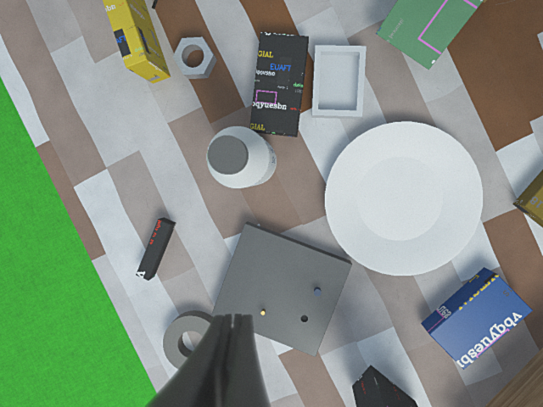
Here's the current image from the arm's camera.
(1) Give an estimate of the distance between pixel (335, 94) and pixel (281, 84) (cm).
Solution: 6 cm
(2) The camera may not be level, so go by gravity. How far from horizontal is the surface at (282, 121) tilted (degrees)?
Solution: 0°
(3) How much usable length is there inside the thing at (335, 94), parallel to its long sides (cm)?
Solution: 6 cm
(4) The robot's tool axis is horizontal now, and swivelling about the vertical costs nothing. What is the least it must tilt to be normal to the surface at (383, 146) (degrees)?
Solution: 66°
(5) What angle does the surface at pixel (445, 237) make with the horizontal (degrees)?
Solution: 23°
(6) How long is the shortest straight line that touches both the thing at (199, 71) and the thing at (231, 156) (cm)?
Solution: 8 cm
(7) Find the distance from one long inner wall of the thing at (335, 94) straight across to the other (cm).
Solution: 4 cm
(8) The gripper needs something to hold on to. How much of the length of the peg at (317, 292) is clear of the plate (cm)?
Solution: 1 cm
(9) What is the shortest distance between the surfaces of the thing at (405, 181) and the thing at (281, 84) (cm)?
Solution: 5 cm
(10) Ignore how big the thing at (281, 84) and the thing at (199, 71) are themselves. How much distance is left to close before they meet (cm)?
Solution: 5 cm
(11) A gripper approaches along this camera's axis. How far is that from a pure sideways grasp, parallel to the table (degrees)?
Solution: 84°
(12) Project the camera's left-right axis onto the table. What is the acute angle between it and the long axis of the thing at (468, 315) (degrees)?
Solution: 44°
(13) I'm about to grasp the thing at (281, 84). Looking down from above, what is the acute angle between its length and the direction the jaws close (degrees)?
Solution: 82°
